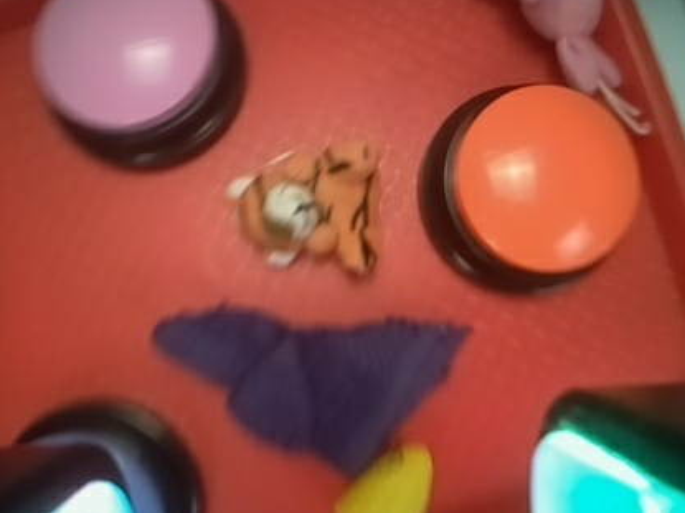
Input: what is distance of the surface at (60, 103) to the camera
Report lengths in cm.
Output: roughly 20.6 cm
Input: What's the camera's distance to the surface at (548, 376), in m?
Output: roughly 0.230 m
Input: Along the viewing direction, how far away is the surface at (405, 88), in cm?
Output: roughly 24.1 cm
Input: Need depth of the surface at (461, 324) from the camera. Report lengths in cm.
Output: roughly 23.1 cm
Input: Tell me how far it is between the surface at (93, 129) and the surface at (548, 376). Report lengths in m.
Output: roughly 0.212 m
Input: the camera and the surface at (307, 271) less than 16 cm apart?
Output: no
